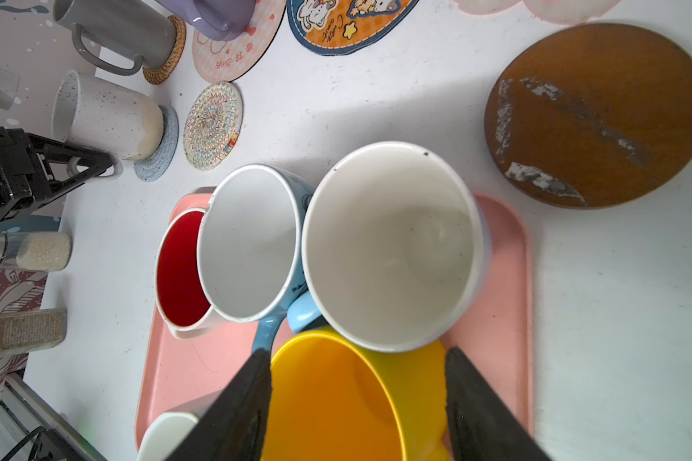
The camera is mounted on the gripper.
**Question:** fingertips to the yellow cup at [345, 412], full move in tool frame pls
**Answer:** left 0.8 centimetres / down 12.3 centimetres / forward 5.5 centimetres

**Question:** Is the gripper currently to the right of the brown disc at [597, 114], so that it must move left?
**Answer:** no

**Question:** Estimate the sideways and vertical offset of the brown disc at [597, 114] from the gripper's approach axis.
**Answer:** right 14.2 centimetres / up 4.5 centimetres

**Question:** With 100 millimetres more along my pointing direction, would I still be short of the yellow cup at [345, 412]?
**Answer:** no

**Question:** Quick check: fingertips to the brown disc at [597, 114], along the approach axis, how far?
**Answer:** ~11.9 centimetres

